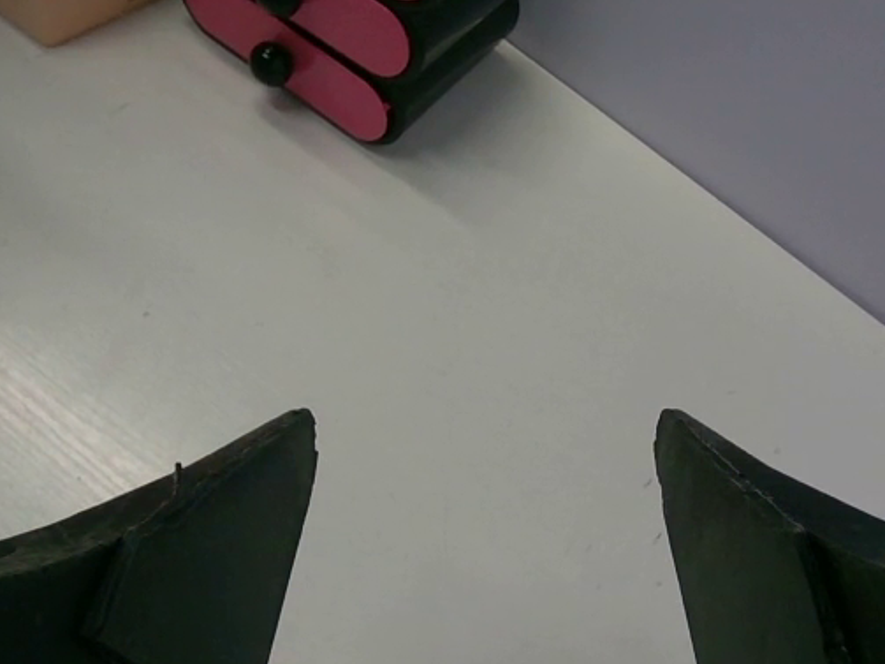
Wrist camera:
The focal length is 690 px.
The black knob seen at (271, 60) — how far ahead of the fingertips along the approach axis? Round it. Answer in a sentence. I'd say 37 cm.
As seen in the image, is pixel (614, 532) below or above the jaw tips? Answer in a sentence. In the image, pixel (614, 532) is below the jaw tips.
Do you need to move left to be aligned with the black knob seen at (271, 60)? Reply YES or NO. YES.
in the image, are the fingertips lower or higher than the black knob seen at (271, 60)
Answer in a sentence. In the image, the fingertips appear lower than the black knob seen at (271, 60).
